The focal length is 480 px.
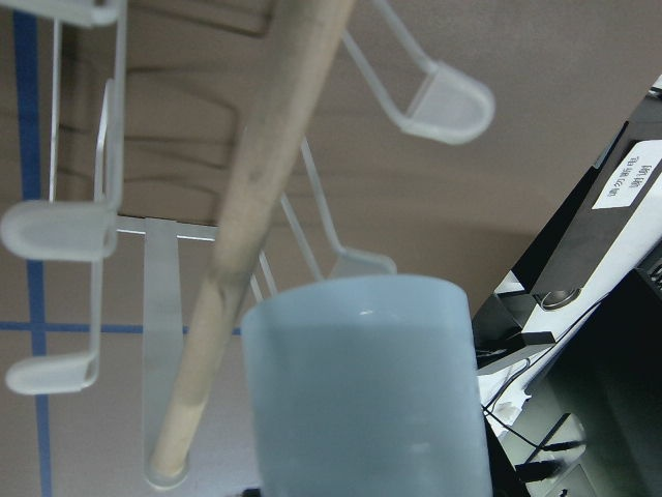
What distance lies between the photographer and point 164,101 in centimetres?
27.0

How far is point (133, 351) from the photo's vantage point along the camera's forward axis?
0.409 m

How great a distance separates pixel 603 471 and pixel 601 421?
0.052 m

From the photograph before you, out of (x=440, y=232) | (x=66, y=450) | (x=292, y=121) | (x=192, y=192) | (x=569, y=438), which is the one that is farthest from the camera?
(x=569, y=438)

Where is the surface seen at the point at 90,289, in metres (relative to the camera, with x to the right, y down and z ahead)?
(-0.177, 0.031, 0.351)

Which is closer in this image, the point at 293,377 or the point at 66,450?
the point at 293,377

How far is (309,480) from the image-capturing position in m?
0.116

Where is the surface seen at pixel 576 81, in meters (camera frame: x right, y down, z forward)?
(0.170, -0.115, 0.331)

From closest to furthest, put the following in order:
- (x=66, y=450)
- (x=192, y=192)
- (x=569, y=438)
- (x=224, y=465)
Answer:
(x=192, y=192)
(x=66, y=450)
(x=569, y=438)
(x=224, y=465)

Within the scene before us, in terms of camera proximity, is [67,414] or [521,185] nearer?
[521,185]

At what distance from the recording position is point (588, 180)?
469mm

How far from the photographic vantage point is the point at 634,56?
329mm

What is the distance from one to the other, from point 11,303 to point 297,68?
34.0cm

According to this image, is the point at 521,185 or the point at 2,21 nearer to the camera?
the point at 2,21

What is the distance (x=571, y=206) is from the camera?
49.1 cm

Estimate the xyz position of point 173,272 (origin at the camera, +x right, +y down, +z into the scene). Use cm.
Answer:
(-9.7, 1.6, 29.1)

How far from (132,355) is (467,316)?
0.354 meters

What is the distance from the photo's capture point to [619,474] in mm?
475

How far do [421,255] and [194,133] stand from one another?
0.220 m

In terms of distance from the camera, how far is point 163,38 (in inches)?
9.70

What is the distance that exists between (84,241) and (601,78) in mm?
347

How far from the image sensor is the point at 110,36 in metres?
0.240

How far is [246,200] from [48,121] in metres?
0.207
